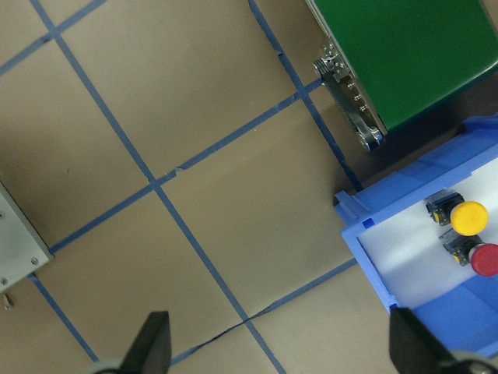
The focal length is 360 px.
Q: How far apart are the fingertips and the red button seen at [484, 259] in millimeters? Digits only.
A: 339
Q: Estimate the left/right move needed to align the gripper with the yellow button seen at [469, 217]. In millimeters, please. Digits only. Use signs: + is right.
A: +222
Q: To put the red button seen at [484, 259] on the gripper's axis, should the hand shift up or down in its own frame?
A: down
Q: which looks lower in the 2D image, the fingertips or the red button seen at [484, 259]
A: the fingertips
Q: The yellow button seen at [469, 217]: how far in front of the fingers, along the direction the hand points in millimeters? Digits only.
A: 230
